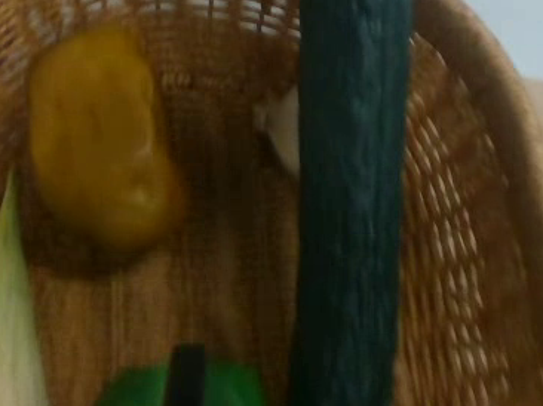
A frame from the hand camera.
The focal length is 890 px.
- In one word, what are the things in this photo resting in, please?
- Basket
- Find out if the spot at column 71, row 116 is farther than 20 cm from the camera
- Yes
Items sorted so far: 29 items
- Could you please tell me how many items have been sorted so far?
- So far, 29 items have been sorted.
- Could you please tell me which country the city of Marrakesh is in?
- Marrakesh is in Morocco.
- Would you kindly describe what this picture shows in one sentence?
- A slightly blurry close-up shows a woven basket holding a long dark green cucumber, a yellow pepper and some other produce.
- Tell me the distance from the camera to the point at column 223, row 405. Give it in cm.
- Along the camera's viewing axis, the point at column 223, row 405 is 31.8 cm out.
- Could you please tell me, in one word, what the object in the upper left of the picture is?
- Pepper
